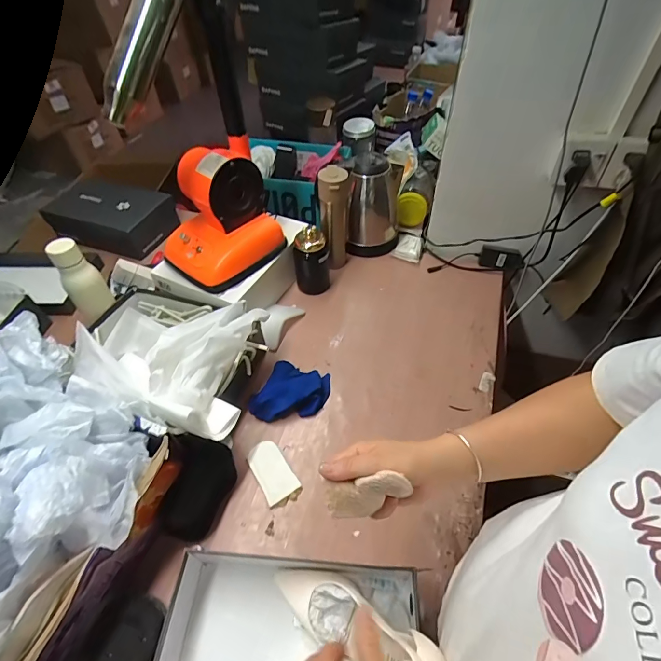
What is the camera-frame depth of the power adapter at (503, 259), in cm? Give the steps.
Opposite edges: (478, 254), (523, 263)
Real span across the view ≈ 11.1 cm
Span in the image = √((523 − 478)² + (263 − 254)²) = 46 px
Focal length ≈ 380 px
Depth = focal length × real span / span in the image = 380 × 11.1 / 46 = 91.7 cm
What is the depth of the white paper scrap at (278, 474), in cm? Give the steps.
Opposite edges: (258, 443), (287, 501)
Real span across the view ≈ 10.7 cm
Span in the image = √((287 − 258)² + (501 − 443)²) = 65 px
Depth = focal length × real span / span in the image = 380 × 10.7 / 65 = 62.6 cm
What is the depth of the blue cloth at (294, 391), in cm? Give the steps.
Opposite edges: (252, 396), (329, 395)
Real span across the view ≈ 14.3 cm
Span in the image = √((329 − 252)² + (396 − 395)²) = 77 px
Depth = focal length × real span / span in the image = 380 × 14.3 / 77 = 70.6 cm
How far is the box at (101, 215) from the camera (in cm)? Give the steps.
Opposite edges: (49, 202), (171, 232)
Real span across the view ≈ 34.3 cm
Span in the image = √((171 − 49)² + (232 − 202)²) = 126 px
Depth = focal length × real span / span in the image = 380 × 34.3 / 126 = 103.4 cm
